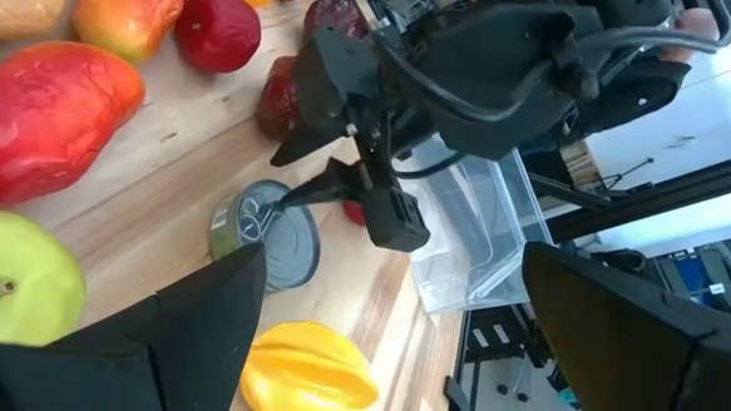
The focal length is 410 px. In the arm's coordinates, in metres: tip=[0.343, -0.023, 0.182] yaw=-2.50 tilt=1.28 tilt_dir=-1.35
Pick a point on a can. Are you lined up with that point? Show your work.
Can: at (251, 221)
Spot straight below the gripper: (70, 381)
Gap right in the picture ≈ 0.052 m
Gap up in the picture ≈ 0.110 m
Picture right, in the arm's axes = (cos(yaw), sin(yaw)) = (cos(-2.50), sin(-2.50)) = (-0.801, -0.598)
Picture up, in the arm's axes = (-sin(yaw), cos(yaw)) = (0.598, -0.801)
Move = gap right × picture right + gap up × picture up = 0.052 × (-0.801, -0.598) + 0.110 × (0.598, -0.801) = (0.024, -0.119) m
Target = tip + move = (0.343, -0.023) + (0.024, -0.119) = (0.367, -0.142) m
Length of the move = √(0.024² + (-0.119)²) = 0.121 m
Lined up (within 0.02 m)? 0.121 ≥ 0.02, so no
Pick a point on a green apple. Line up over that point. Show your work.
Green apple: at (23, 280)
Spot straight below the gripper: (70, 381)
Gap right in the picture ≈ -0.052 m
Gap up in the picture ≈ 0.011 m
Picture right, in the arm's axes = (cos(yaw), sin(yaw)) = (cos(-2.50), sin(-2.50)) = (-0.801, -0.598)
Picture up, in the arm's axes = (-sin(yaw), cos(yaw)) = (0.598, -0.801)
Move = gap right × picture right + gap up × picture up = -0.052 × (-0.801, -0.598) + 0.011 × (0.598, -0.801) = (0.048, 0.022) m
Target = tip + move = (0.343, -0.023) + (0.048, 0.022) = (0.391, -0.001) m
Length of the move = √(0.048² + 0.022²) = 0.053 m
Lined up before the move (within 0.02 m)? 0.053 ≥ 0.02, so no
